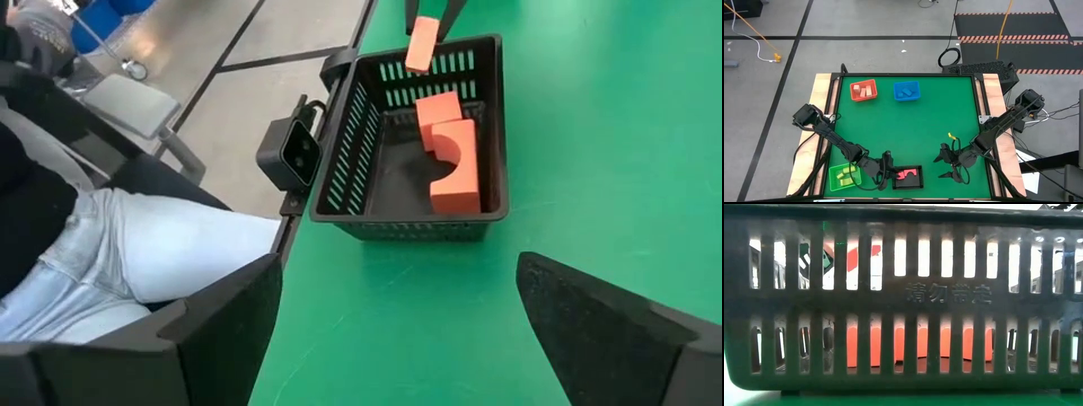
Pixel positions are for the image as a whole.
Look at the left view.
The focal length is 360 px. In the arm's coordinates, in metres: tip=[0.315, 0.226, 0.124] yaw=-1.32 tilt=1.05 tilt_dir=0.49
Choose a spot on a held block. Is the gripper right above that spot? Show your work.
Held block: pixel (420, 42)
Going straight down, the gripper lands at: (465, 361)
Gap right in the image ≈ 0.016 m (measured in the arm's xy plane; from this camera angle, the point appears left of the landing spot)
Gap up in the image ≈ 0.163 m
Image right, in the arm's axes = (cos(yaw), sin(yaw)) = (cos(-1.32), sin(-1.32)) = (0.248, -0.969)
Image up, in the arm's axes = (-sin(yaw), cos(yaw)) = (0.969, 0.248)
Move = gap right · image right + gap up · image up = 0.016 · (0.248, -0.969) + 0.163 · (0.969, 0.248) = (0.162, 0.025) m
Target = tip + move = (0.315, 0.226) + (0.162, 0.025) = (0.477, 0.251) m
Length of the move = √(0.162² + 0.025²) = 0.164 m
Lined up (within 0.02 m)? 0.164 ≥ 0.02, so no
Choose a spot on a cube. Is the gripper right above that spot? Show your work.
Cube: pixel (439, 110)
Going straight down, the gripper lands at: (465, 361)
Gap right in the image ≈ 0.015 m (measured in the arm's xy plane; from this camera angle, the point appears left of the landing spot)
Gap up in the image ≈ 0.159 m
Image right, in the arm's axes = (cos(yaw), sin(yaw)) = (cos(-1.32), sin(-1.32)) = (0.248, -0.969)
Image up, in the arm's axes = (-sin(yaw), cos(yaw)) = (0.969, 0.248)
Move = gap right · image right + gap up · image up = 0.015 · (0.248, -0.969) + 0.159 · (0.969, 0.248) = (0.158, 0.025) m
Target = tip + move = (0.315, 0.226) + (0.158, 0.025) = (0.473, 0.251) m
Length of the move = √(0.158² + 0.025²) = 0.160 m
Lined up (within 0.02 m)? 0.160 ≥ 0.02, so no
